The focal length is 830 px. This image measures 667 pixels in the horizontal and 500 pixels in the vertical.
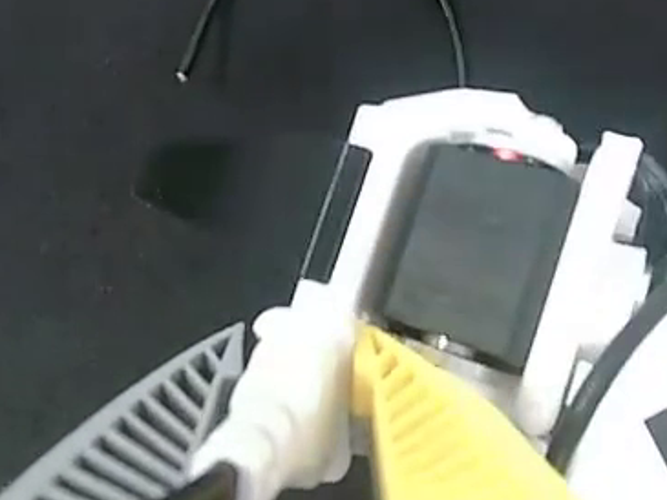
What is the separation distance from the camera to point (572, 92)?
27.8 centimetres

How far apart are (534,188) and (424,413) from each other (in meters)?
0.066

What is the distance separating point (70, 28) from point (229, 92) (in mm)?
57

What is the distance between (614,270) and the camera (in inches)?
6.36

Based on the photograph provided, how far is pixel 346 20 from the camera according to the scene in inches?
10.88

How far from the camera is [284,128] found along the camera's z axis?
274 mm

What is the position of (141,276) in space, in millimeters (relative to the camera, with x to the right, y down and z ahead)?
(-62, 9, 269)

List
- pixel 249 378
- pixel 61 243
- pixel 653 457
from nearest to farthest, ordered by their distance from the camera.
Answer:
pixel 249 378, pixel 653 457, pixel 61 243

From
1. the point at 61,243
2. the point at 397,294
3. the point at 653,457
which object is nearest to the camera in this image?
the point at 653,457

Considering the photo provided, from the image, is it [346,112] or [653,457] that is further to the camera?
[346,112]

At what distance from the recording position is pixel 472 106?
171 mm

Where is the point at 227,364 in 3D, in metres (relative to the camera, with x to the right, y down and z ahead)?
(-0.015, 0.016, 0.116)

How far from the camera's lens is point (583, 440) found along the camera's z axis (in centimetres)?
14.0

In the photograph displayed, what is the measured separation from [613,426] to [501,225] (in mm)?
42

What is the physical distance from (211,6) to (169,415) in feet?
0.647

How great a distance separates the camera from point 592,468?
140 millimetres

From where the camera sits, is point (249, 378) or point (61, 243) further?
point (61, 243)

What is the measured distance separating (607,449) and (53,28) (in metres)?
0.217

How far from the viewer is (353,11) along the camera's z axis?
0.908ft

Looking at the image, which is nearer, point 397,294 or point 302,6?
point 397,294

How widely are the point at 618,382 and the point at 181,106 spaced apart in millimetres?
178

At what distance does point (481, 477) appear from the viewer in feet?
0.318

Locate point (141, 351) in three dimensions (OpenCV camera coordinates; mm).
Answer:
(-62, 33, 269)
